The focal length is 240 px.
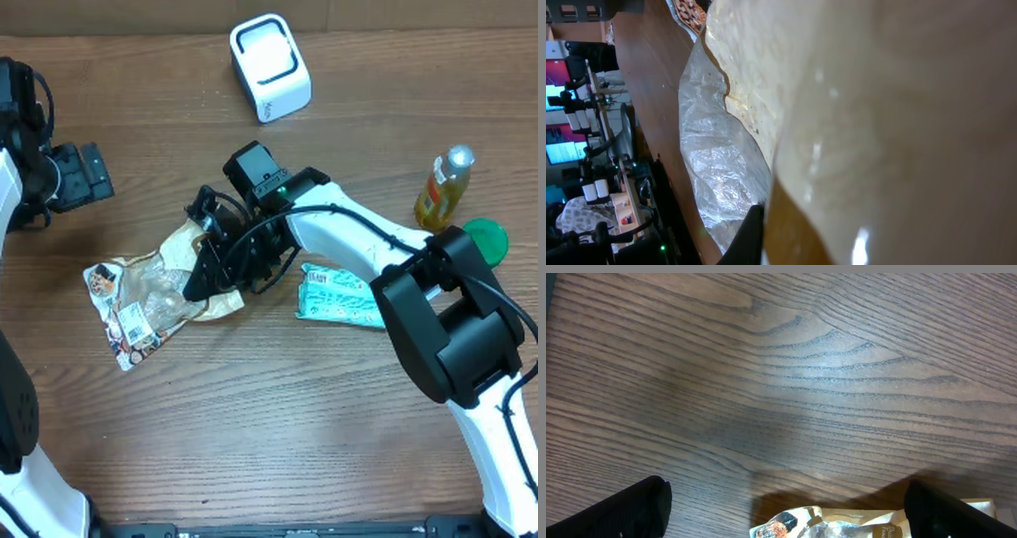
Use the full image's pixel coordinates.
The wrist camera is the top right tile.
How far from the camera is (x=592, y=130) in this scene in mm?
2324

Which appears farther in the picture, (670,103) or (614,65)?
(614,65)

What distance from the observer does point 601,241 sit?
0.296 m

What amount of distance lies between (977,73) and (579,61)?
3353mm

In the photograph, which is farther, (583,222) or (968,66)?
(583,222)

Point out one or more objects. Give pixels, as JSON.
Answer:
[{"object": "bag", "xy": [855, 110]}]

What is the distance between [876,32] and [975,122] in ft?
0.121

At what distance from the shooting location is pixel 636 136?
1.821 metres

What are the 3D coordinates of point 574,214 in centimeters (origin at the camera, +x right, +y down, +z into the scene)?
(-192.2, 76.1, 218.9)

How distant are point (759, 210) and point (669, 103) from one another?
259 millimetres

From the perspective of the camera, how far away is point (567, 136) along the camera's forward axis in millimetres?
2492

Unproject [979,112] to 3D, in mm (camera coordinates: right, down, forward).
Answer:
(49, -5, 59)

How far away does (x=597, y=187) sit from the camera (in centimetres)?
164.8

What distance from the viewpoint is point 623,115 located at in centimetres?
198.2

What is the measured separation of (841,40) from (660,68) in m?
0.292

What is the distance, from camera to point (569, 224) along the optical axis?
2.141m

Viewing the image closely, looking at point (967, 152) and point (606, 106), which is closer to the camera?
point (967, 152)

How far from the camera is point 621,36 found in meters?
0.507
